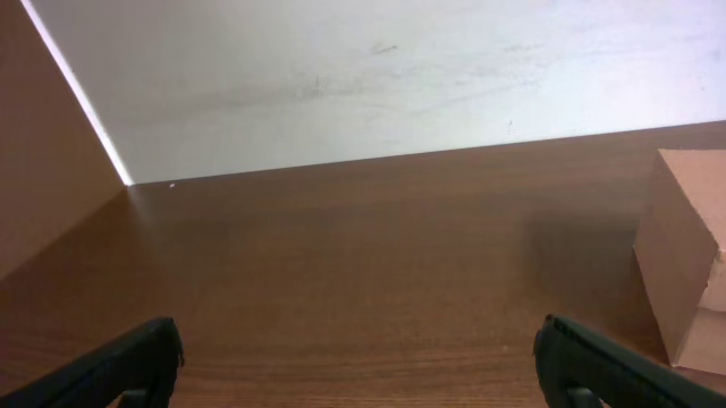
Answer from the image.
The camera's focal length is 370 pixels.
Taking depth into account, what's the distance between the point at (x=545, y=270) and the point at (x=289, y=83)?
0.454 m
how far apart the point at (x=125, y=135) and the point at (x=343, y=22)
0.441 m
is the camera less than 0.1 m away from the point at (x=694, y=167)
Nope
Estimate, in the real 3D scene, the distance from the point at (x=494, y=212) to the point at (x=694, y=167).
0.197 m
